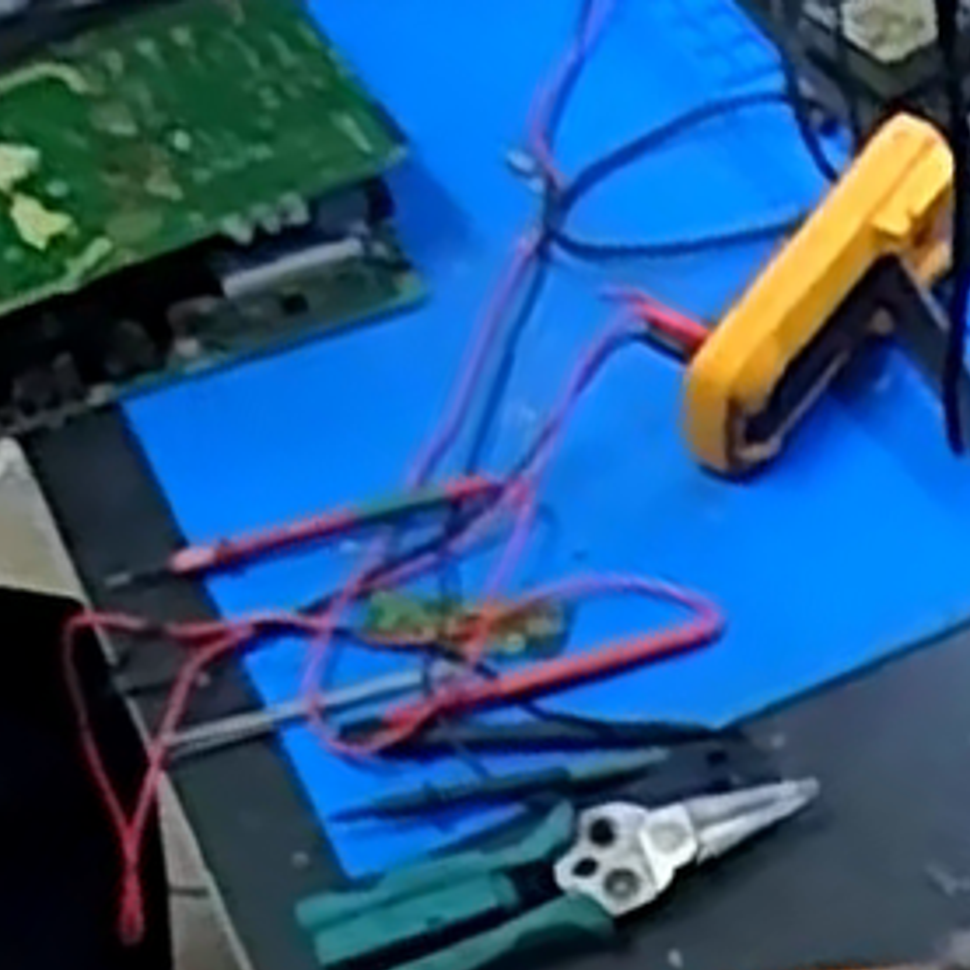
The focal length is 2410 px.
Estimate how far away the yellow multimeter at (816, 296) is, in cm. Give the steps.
Endpoints: (953, 150), (696, 463)
Real size ≈ 18.5 cm
Size in the image = √((953 − 696)² + (463 − 150)²) = 405 px
Depth = focal length × real size / size in the image = 2410 × 18.5 / 405 = 110.1 cm
